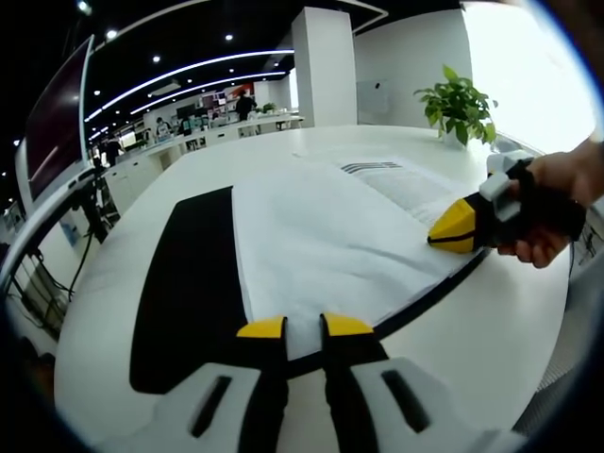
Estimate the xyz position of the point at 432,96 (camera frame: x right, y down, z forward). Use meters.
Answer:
(0.573, -0.577, 0.604)

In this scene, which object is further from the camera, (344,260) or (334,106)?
(334,106)

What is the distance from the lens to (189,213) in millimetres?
269

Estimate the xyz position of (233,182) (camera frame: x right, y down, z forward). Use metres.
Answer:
(-0.134, -0.083, 0.355)

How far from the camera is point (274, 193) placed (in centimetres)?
28.5

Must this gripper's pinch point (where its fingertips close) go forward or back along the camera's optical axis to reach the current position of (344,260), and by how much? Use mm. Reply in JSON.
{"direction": "forward", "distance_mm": 47}

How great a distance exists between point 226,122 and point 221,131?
68.95 inches

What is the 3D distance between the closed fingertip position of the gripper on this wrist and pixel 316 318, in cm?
0.8

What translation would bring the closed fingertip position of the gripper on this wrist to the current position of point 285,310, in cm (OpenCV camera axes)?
(-1.6, 0.0, 1.4)

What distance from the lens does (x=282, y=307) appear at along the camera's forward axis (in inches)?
5.18

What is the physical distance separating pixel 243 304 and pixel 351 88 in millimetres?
3211

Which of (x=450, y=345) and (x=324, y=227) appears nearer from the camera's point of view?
(x=450, y=345)

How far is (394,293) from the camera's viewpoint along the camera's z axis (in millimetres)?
128

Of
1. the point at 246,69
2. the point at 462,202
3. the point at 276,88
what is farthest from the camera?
the point at 276,88

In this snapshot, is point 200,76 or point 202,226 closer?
point 202,226

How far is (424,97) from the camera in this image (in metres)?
0.658

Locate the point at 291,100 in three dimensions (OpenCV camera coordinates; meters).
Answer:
(-0.432, -4.204, 5.698)

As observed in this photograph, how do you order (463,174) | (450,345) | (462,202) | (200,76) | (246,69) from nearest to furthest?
(450,345), (462,202), (463,174), (200,76), (246,69)

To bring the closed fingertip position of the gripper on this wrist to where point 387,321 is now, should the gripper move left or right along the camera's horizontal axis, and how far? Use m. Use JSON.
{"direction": "right", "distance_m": 0.053}

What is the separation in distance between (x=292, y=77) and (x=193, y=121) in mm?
3500

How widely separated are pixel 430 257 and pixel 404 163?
0.875 ft

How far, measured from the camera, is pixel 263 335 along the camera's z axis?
0.286ft

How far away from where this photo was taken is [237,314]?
0.129 m

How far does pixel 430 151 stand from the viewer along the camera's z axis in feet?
1.661

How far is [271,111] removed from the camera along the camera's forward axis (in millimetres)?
4670

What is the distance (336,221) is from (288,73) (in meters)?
7.333

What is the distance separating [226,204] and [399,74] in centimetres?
329.2
